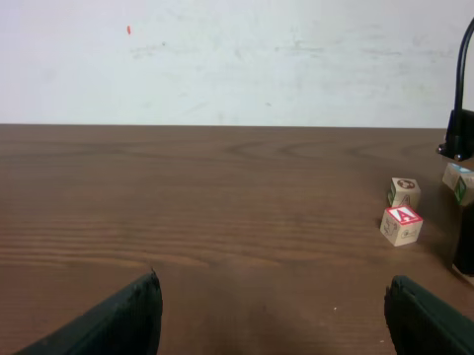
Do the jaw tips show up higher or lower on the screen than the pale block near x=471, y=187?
lower
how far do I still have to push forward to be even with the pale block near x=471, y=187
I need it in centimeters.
around 27.7 centimeters
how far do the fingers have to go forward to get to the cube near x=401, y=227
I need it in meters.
around 0.203 meters
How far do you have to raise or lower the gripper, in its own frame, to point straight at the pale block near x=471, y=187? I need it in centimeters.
down 11.0 centimeters
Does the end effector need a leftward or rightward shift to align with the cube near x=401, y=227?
right
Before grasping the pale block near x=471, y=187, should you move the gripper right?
yes
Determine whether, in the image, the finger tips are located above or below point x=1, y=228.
below
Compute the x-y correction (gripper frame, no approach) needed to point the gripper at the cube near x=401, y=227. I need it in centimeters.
right 13.0 centimeters, then down 11.7 centimeters
